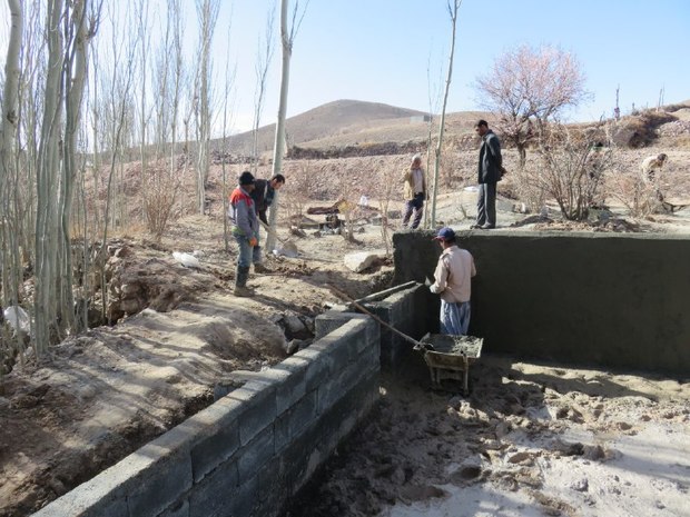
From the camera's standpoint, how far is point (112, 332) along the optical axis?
14.0 ft

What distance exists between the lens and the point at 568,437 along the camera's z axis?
12.4ft

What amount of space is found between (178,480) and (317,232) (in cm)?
836

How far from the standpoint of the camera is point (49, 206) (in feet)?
11.8

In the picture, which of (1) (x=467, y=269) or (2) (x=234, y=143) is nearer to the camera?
(1) (x=467, y=269)

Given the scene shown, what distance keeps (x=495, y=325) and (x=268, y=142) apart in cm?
4700

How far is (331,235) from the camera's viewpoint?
10305 millimetres

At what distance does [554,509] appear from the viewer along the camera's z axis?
9.84 ft

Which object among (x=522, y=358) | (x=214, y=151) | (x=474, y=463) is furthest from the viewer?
(x=214, y=151)

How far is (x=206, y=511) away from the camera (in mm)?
2342

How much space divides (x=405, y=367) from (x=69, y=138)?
3.26 m

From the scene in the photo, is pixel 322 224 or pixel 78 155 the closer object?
pixel 78 155

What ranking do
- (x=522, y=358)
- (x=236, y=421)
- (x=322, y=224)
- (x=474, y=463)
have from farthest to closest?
1. (x=322, y=224)
2. (x=522, y=358)
3. (x=474, y=463)
4. (x=236, y=421)

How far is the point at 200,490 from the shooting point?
2.30 m

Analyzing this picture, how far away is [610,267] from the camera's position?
489 cm

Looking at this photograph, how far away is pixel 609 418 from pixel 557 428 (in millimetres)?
451

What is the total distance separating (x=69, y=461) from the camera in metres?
2.68

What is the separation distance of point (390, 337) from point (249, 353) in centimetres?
118

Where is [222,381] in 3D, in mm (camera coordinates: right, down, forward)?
(-670, 673, 2996)

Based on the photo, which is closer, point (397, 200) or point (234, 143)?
point (397, 200)

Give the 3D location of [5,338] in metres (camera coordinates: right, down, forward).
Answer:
(-2.25, 0.53, 3.64)

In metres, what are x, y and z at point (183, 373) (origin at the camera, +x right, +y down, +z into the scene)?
(-1.08, 0.77, 3.69)

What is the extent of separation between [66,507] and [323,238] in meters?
8.25
